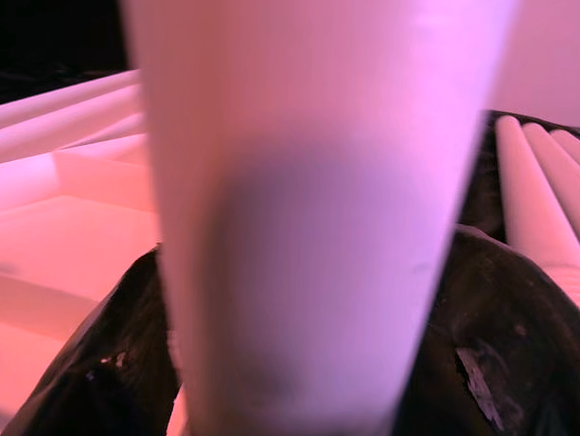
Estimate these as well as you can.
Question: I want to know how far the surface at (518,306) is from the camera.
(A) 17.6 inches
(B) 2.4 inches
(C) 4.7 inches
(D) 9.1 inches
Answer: B

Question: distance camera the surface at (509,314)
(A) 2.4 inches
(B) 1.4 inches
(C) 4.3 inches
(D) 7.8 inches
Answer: A

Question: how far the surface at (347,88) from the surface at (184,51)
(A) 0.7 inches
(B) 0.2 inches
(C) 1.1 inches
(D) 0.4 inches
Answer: C

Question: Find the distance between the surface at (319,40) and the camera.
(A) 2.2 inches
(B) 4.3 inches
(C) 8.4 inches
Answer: A

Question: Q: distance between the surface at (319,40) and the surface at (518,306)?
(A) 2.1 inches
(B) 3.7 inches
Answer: A

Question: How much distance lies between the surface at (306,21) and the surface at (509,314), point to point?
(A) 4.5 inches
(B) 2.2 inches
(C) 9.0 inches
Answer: B

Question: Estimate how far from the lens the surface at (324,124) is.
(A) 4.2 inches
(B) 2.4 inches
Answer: B

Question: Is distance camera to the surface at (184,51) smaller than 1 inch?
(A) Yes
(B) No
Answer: B

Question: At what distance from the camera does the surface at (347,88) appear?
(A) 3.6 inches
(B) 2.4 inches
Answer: B

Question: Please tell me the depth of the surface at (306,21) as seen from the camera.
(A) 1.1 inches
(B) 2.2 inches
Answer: B

